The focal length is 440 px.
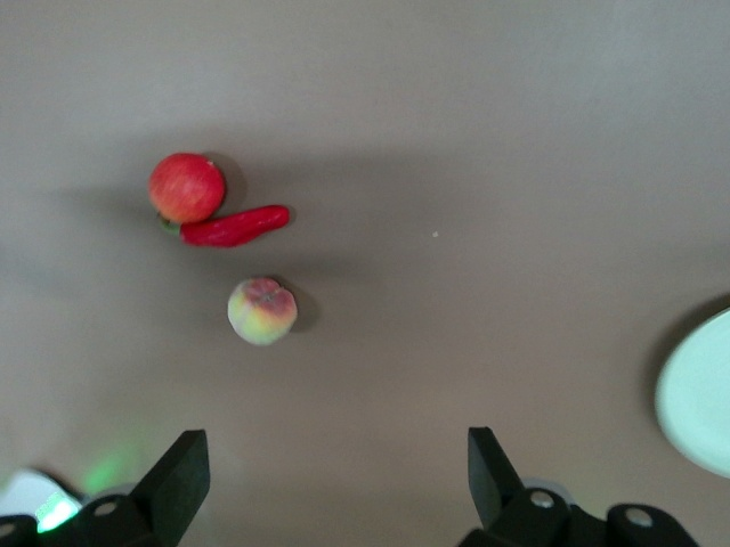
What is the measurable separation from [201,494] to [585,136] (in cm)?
43.0

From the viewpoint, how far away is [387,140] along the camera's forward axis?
1.515 ft

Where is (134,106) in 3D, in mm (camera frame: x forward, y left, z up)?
(515, 275, 199)

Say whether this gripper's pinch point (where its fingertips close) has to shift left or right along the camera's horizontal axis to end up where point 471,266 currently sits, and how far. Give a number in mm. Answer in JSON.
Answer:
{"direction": "right", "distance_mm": 125}

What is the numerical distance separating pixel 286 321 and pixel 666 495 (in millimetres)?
506

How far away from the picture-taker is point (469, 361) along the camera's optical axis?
20.85 inches

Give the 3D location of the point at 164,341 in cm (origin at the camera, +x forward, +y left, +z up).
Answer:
(63.1, 29.2, -9.5)

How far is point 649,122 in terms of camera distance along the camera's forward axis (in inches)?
15.75

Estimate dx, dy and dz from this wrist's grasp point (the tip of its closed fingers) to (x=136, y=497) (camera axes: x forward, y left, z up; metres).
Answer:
(-0.051, 0.049, 0.002)

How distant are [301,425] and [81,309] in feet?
1.206

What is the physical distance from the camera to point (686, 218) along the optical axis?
42.0 centimetres

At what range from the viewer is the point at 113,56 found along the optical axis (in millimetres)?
499

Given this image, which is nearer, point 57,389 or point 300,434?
point 300,434

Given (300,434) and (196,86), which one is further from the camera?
(300,434)

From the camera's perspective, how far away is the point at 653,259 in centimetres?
44.0

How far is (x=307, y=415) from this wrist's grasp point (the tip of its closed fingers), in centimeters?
47.9

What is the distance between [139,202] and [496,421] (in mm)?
530

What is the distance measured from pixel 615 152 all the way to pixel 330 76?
0.289m

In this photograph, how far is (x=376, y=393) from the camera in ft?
1.894

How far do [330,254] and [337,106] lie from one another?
0.542 feet

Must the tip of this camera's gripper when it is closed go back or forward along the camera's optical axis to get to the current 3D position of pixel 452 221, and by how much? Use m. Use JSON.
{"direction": "forward", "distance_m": 0.312}

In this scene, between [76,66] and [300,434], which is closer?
[76,66]

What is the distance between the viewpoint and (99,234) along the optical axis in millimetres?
591

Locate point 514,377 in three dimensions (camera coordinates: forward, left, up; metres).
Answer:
(0.523, -0.175, -0.122)

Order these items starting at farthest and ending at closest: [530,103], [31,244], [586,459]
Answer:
[31,244] > [586,459] > [530,103]

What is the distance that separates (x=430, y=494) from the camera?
0.616 meters

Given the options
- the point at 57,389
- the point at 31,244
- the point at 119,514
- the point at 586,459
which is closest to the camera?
the point at 119,514
